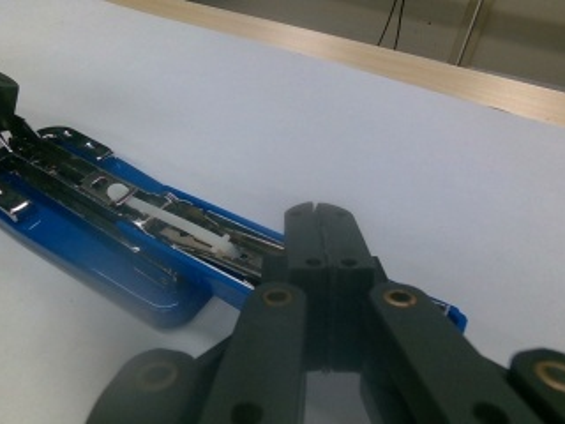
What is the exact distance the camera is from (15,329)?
138 millimetres

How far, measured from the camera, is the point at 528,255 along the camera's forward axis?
0.169m

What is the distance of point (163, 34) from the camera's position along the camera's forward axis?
12.72 inches

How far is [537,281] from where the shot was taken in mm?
159

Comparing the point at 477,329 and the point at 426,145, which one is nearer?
the point at 477,329

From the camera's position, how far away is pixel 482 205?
189 millimetres

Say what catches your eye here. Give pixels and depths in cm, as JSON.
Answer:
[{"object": "stapler", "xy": [94, 246], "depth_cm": 15.1}]

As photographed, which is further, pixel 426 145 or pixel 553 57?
pixel 553 57

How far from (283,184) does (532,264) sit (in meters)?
0.118

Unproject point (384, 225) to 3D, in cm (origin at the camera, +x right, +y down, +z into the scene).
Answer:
(4.7, 0.6, 17.9)

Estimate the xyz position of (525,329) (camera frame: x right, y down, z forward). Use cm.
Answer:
(9.1, 4.4, 14.4)

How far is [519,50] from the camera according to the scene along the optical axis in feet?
3.846

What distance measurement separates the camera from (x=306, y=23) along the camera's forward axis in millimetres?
1363

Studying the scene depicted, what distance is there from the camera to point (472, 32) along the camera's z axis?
119.4cm

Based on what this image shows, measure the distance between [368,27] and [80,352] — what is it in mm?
1375

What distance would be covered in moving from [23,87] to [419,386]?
0.303 metres

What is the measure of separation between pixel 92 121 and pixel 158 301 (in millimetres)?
148
